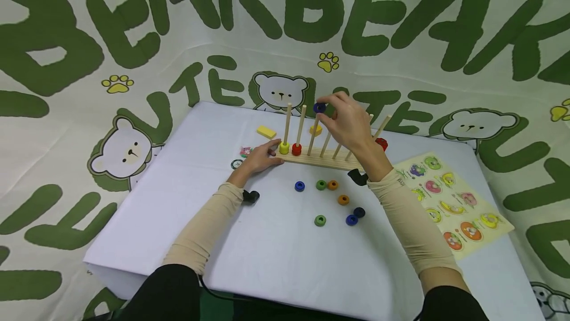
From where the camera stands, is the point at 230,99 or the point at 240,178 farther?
the point at 230,99

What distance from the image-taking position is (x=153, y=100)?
57.7 cm

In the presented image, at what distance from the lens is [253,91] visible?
27.28 inches

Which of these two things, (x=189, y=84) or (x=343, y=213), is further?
(x=189, y=84)

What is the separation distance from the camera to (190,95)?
689mm

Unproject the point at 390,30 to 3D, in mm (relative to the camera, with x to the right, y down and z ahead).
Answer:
(235, -336, 481)

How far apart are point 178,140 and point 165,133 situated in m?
0.050

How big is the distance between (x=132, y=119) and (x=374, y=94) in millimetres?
675

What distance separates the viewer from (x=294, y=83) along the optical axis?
0.644m

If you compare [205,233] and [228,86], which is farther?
[228,86]

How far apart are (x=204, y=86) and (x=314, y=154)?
454 millimetres

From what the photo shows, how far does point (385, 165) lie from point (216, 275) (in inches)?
16.87

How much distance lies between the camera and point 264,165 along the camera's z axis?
1.809ft

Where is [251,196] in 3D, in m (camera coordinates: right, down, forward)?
(-0.097, 0.103, 0.521)

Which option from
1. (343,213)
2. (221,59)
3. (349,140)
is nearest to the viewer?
(349,140)

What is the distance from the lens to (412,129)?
0.727m

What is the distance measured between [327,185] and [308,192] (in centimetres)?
5.9

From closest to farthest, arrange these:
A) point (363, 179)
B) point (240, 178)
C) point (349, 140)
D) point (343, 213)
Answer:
point (349, 140) < point (363, 179) < point (240, 178) < point (343, 213)

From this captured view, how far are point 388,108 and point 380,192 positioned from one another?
0.385m

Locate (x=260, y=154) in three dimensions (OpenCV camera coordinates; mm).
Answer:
(-78, -17, 553)

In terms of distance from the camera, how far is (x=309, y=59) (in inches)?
21.98

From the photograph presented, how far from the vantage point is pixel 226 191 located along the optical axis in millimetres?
448

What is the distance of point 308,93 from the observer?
0.662 metres
